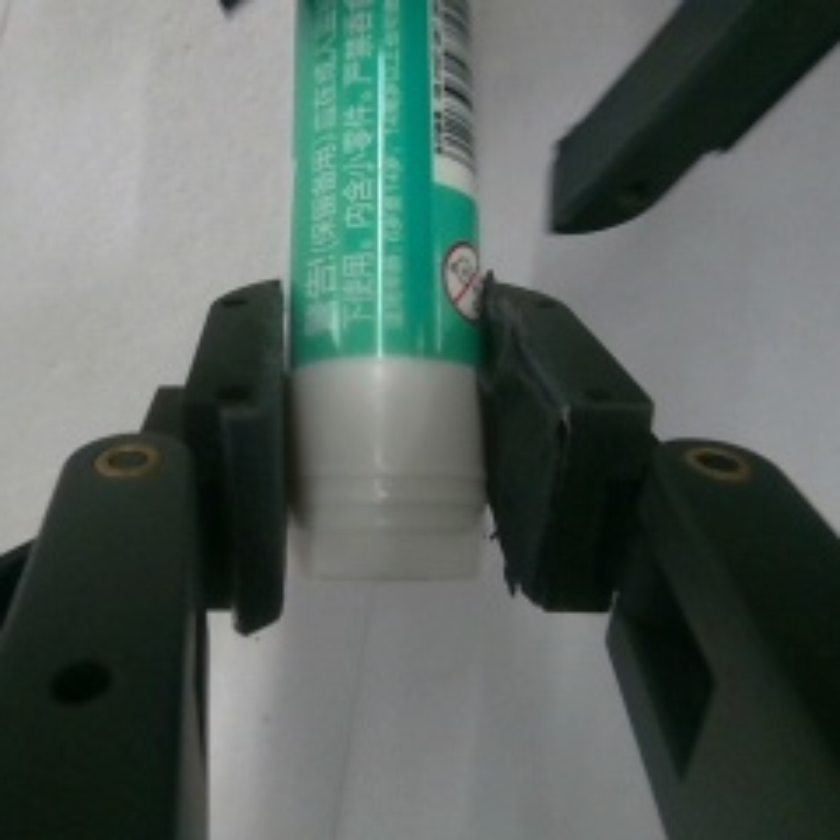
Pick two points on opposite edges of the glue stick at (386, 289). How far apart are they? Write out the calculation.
Physical span ≈ 2.2 cm
Opposite edges: (293, 291), (482, 288)
Span in pixels = √((482 − 293)² + (291 − 288)²) = 189 px
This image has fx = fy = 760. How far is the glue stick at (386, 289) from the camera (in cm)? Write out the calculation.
Distance from the camera = focal length × physical span / span in pixels = 760 × 2.2 / 189 = 8.8 cm
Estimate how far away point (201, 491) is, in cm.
7.5
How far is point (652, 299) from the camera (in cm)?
15.8
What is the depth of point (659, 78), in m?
0.091
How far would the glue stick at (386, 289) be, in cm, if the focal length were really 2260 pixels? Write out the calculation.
Distance from the camera = focal length × physical span / span in pixels = 2260 × 2.2 / 189 = 26.3 cm
